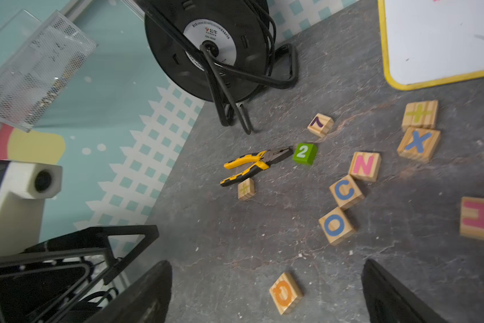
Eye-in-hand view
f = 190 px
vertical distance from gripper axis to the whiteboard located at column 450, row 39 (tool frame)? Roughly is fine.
up: 0.11 meters
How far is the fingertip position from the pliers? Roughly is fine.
0.27 meters
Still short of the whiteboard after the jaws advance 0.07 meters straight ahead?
yes
